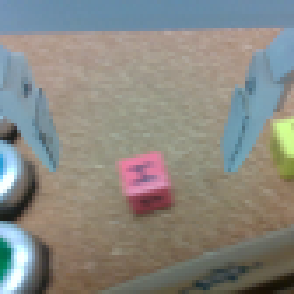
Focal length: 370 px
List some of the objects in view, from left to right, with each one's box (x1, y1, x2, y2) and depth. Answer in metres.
1. silver round can: [0, 220, 49, 294]; 0.275 m
2. silver round can: [0, 140, 32, 220]; 0.312 m
3. silver round can: [0, 116, 18, 140]; 0.359 m
4. beige box: [102, 228, 294, 294]; 0.281 m
5. pink letter cube: [119, 150, 172, 214]; 0.294 m

